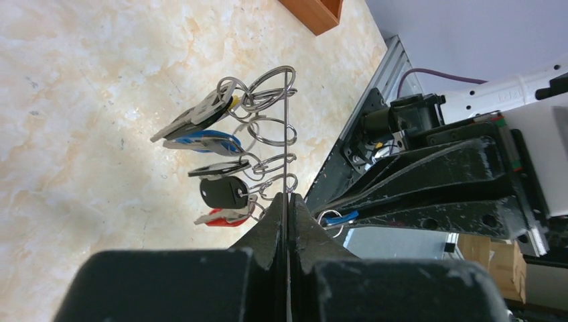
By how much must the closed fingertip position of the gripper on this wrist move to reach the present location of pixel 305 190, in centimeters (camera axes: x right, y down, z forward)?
(2.5, 2.6, 30.2)

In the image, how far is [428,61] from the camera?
0.74 metres

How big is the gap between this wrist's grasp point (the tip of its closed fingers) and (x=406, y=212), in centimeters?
8.2

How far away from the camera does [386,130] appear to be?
1.724 ft

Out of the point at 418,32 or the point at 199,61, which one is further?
the point at 418,32

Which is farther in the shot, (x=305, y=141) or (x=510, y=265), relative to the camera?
(x=510, y=265)

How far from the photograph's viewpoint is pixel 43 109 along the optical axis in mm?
242

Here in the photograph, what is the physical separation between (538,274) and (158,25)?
450.7 cm

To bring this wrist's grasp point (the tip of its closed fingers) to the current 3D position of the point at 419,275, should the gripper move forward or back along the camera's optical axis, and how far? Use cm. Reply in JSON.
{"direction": "back", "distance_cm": 11.7}

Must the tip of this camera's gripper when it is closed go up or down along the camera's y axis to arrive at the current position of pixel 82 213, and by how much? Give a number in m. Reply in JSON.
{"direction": "down", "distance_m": 0.027}

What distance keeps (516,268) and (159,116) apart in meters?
3.46

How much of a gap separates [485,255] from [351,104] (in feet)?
9.77

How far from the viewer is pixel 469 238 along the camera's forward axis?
279.2 cm

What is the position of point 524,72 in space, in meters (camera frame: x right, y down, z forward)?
(0.341, -0.129, 0.414)

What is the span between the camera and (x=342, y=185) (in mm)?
512

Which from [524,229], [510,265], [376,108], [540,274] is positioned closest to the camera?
[524,229]

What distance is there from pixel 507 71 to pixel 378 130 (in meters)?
0.39

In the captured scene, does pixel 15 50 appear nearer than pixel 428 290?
No

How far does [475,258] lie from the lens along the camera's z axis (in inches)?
105.08

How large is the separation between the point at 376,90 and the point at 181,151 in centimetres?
44.6

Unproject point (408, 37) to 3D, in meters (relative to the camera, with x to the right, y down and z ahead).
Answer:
(0.300, -0.310, 0.720)

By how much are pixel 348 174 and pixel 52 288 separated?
43.0 centimetres

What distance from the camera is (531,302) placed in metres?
3.30

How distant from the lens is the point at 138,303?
0.03 meters

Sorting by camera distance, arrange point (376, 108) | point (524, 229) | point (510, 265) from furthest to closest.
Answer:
point (510, 265), point (376, 108), point (524, 229)

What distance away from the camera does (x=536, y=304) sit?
3258mm

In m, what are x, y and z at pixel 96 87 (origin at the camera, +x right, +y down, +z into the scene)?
(-0.182, -0.069, 0.270)
